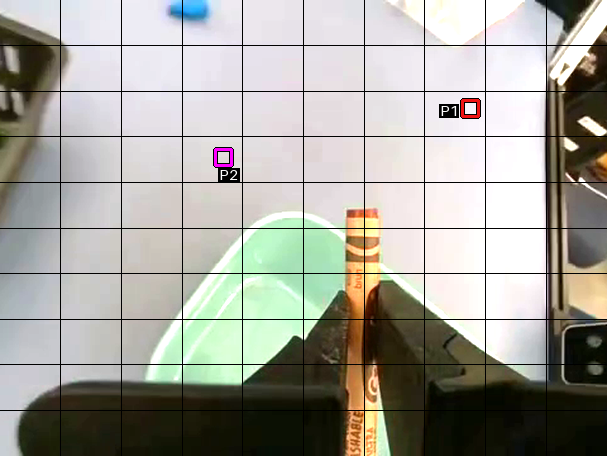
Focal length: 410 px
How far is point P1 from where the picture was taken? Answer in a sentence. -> Point P1 sits 14.1 in from the camera.
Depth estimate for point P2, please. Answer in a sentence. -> The distance between the lens and point P2 is 9.4 in.
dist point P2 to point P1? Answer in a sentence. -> The estimated distance from point P1 to point P2 is 9.3 in.
